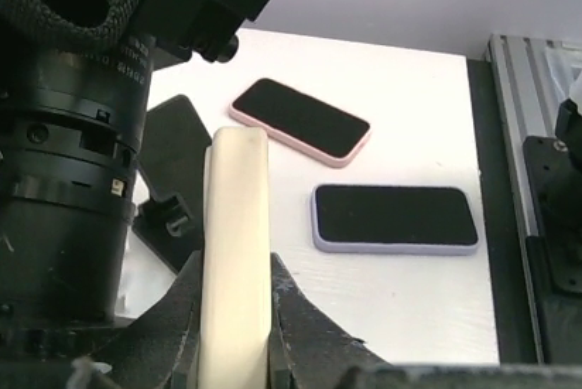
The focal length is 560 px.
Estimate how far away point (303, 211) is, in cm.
53.1
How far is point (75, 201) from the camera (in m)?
0.153
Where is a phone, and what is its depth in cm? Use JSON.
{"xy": [294, 118], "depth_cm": 60.6}
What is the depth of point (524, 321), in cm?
45.9
